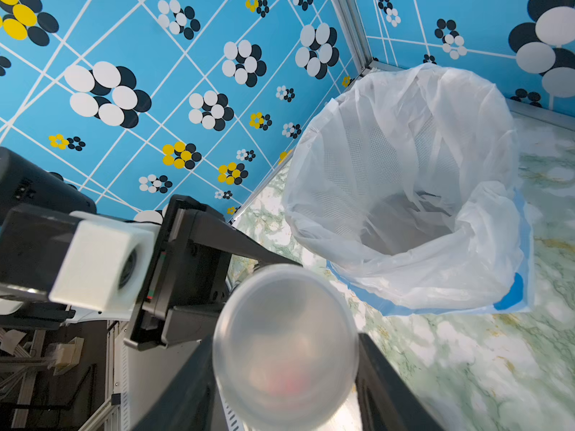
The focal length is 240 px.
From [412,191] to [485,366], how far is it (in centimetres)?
27.1

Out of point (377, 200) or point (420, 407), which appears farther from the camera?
point (377, 200)

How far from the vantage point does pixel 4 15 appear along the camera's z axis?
373 mm

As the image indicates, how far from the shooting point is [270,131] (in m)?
0.74

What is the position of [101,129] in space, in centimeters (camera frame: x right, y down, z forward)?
(-42.1, -18.1, 52.4)

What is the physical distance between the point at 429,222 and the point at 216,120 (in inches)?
21.69

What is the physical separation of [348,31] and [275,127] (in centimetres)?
31.2

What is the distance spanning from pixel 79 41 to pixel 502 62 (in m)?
0.79

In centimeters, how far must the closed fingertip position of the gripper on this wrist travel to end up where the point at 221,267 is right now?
12.4

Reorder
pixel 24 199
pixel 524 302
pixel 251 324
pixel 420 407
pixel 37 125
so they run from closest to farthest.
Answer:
pixel 420 407, pixel 251 324, pixel 24 199, pixel 524 302, pixel 37 125

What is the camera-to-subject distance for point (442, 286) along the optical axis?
239 millimetres

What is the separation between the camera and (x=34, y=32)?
39.7cm

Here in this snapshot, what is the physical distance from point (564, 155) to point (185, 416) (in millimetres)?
602

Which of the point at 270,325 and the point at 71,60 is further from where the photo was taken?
the point at 71,60

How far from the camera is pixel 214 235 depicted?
16.6 centimetres

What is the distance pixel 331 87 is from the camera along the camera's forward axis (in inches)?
29.72

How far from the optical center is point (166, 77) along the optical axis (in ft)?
1.74

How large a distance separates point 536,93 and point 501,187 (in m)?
0.41

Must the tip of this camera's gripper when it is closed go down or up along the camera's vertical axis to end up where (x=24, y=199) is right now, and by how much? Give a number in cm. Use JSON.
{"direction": "up", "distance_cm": 5.8}

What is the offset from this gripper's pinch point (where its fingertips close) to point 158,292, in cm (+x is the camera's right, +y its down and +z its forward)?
(-8.3, -0.1, 6.1)

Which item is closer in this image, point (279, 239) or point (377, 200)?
point (377, 200)

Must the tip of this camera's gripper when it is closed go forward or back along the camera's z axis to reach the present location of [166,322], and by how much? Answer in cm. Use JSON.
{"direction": "forward", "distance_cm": 5.5}

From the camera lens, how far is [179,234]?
165 mm

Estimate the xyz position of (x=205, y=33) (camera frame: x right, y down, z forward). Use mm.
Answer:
(-183, -376, 519)

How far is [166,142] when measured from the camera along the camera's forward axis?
608 millimetres

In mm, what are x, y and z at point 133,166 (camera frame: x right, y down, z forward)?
(-396, -119, 600)

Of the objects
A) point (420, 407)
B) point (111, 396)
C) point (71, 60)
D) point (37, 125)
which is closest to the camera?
point (420, 407)
